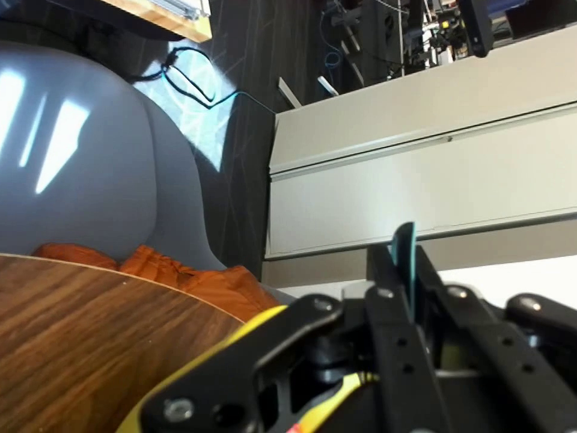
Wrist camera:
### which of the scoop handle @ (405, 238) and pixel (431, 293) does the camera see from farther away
Looks like the scoop handle @ (405, 238).

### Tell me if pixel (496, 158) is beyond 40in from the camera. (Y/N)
Y

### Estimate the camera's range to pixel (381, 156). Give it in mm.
About 2220mm from the camera.

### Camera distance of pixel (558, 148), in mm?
About 1853mm.

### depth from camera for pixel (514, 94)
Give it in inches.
80.6in.

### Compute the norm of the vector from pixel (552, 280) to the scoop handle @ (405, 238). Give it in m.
Straight line: 1.728m.

